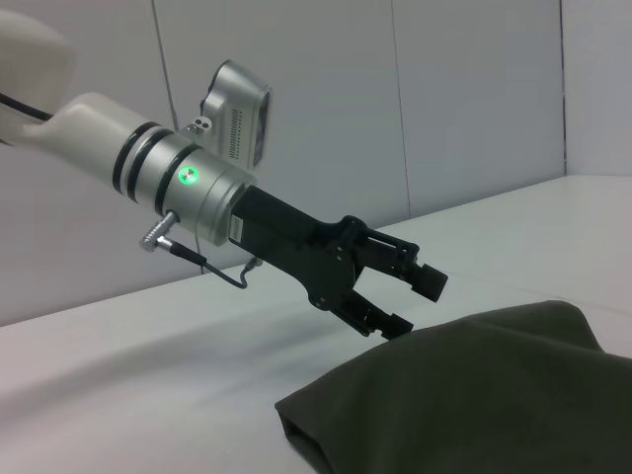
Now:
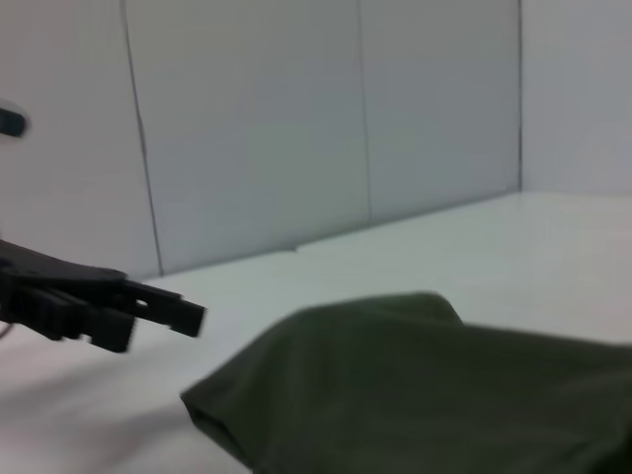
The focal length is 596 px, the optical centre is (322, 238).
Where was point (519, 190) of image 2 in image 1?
[565, 174]
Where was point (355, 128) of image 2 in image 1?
[392, 119]
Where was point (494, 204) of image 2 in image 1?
[538, 191]
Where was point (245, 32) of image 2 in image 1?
[278, 26]
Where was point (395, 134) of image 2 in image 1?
[433, 123]
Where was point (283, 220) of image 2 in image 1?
[321, 214]
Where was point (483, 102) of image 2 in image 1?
[525, 85]
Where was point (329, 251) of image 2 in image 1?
hidden
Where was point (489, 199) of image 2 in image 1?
[533, 186]
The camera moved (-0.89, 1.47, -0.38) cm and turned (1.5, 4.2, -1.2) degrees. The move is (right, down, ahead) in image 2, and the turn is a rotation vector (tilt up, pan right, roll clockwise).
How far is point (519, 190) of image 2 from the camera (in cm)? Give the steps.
In image 1: (565, 174)
Lens distortion: small
Corrected for the turn = (565, 174) rotated by (-1.5, -4.2, 1.2) degrees = (516, 196)
Shift in y = 196 - 190 = 6 px, too small to triangulate
Estimated depth ≈ 127.4 cm
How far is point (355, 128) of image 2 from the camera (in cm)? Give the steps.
In image 1: (392, 119)
Lens distortion: small
Corrected for the turn = (392, 119) rotated by (-1.5, -4.2, 1.2) degrees = (350, 137)
Shift in y = 137 - 128 = 9 px, too small to triangulate
Estimated depth ≈ 100.9 cm
